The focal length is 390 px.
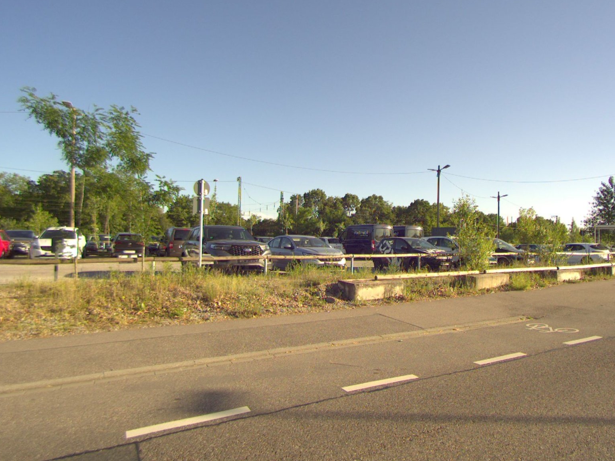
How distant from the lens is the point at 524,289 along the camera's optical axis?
10.7m

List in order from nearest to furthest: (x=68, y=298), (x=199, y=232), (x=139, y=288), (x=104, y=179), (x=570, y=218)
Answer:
1. (x=68, y=298)
2. (x=139, y=288)
3. (x=104, y=179)
4. (x=199, y=232)
5. (x=570, y=218)

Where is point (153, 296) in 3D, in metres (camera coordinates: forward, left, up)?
(7.90, 3.01, -1.25)

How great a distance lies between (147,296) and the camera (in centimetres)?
787

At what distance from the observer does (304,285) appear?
31.5 ft

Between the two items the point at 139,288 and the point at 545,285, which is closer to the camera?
the point at 139,288

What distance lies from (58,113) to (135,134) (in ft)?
5.12

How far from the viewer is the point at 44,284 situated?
7575 millimetres

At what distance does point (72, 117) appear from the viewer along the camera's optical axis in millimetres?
8619

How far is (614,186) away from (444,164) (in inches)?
537

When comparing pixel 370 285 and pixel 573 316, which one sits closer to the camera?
pixel 573 316

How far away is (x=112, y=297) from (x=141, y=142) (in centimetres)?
386

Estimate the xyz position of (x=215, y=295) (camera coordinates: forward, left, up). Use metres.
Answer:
(8.44, 1.93, -1.33)

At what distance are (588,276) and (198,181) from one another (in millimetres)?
13701

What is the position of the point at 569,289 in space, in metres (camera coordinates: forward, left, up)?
(10.53, -7.30, -1.59)

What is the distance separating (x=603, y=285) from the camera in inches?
442

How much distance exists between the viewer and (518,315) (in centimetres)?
811

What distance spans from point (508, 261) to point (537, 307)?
6.74 metres

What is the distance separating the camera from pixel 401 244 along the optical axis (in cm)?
1640

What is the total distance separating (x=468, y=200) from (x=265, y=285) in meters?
10.2

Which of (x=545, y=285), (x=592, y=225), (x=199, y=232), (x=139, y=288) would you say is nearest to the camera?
(x=139, y=288)

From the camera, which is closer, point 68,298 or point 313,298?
point 68,298

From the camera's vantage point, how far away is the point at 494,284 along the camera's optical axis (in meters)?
11.5
